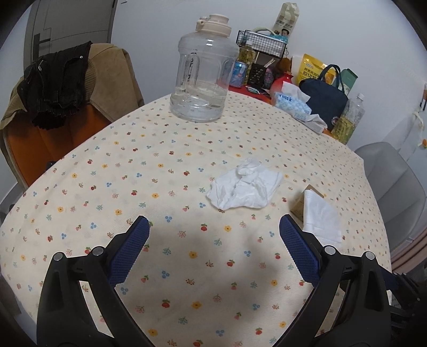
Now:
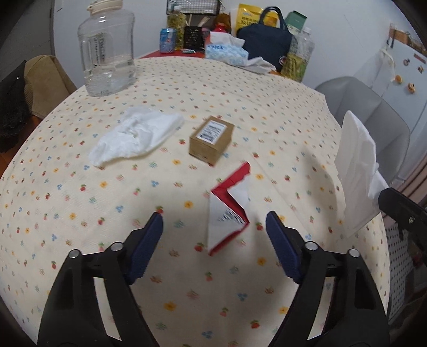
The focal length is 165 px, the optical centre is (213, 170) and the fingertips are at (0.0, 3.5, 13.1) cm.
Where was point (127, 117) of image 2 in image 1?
[245, 166]
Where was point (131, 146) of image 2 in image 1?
[258, 199]
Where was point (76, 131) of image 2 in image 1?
[168, 153]
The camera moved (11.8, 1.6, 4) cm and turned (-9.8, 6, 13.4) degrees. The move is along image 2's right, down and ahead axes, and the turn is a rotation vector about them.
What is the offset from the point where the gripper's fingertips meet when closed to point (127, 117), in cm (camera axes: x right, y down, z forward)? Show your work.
Same point in image 1: (245, 166)
Lens distortion: too large to triangulate
Estimated depth ≈ 17.8 cm
Right of the camera ≈ -10.7 cm
Down from the camera ≈ -6.7 cm
Offset = (right, down, depth) − fingertips = (-10.7, -6.7, 17.8) − (0.0, 3.5, 13.1) = (-10.7, -10.2, 4.7) cm
Between the fingers? no
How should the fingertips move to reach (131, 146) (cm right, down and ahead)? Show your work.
Same point in image 1: (258, 199)
Lens distortion: too large to triangulate
Estimated depth ≈ 15.2 cm
Right of the camera ≈ -8.3 cm
Down from the camera ≈ -2.5 cm
Offset = (right, down, depth) − fingertips = (-8.3, -2.5, 15.2) − (0.0, 3.5, 13.1) = (-8.3, -6.0, 2.1) cm
Between the fingers? no
